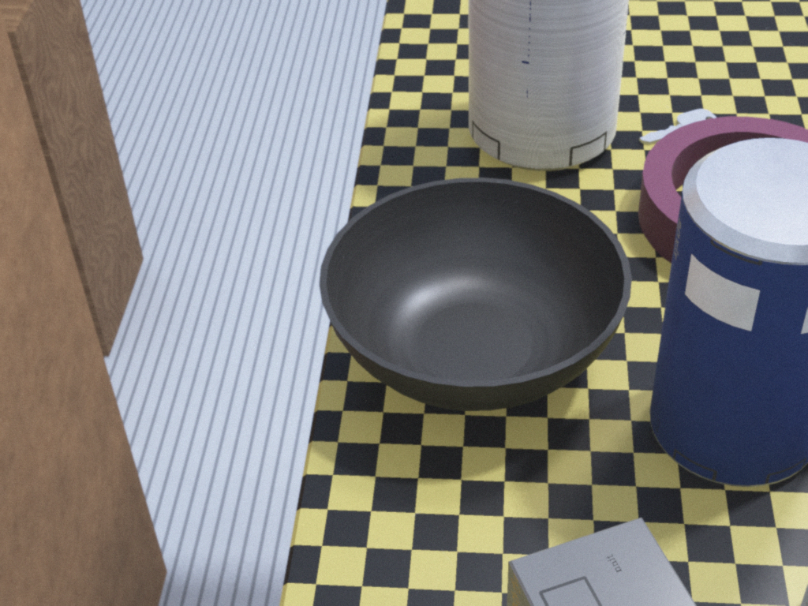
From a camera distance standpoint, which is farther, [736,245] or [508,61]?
[508,61]

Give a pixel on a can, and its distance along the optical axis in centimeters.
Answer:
[738,318], 41.1 centimeters

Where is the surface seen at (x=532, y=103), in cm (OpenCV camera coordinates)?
(6.2, -9.6, 58.8)

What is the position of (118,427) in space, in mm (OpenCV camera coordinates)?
(-313, 136, 1341)

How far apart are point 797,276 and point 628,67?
321mm

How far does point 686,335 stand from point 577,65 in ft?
0.615

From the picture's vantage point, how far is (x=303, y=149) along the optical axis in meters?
2.203

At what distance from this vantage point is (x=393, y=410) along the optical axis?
1.663ft

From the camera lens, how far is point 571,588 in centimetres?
39.6

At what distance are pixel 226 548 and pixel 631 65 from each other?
3.462 ft

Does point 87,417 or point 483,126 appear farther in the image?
point 87,417

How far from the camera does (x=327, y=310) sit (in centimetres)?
48.7

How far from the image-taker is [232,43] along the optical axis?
97.64 inches

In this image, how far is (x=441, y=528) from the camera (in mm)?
463

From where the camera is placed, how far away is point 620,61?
59.8 cm

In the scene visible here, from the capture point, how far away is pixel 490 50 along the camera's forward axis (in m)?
0.581

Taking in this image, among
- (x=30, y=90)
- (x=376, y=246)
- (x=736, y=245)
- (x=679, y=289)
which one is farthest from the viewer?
(x=30, y=90)

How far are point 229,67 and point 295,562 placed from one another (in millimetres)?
2061
